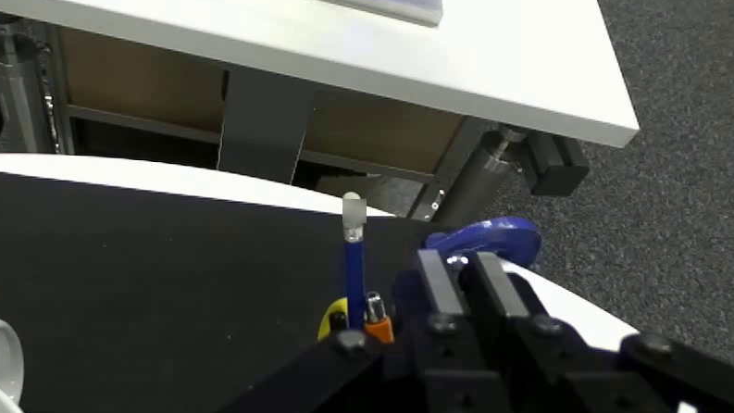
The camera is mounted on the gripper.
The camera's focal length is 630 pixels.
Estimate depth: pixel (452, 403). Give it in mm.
94
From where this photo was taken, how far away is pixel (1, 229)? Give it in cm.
35.5
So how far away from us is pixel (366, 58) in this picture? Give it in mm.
501
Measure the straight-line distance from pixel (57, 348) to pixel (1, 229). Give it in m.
0.084
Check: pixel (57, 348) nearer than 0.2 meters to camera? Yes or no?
No
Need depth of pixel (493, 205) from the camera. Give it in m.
1.503
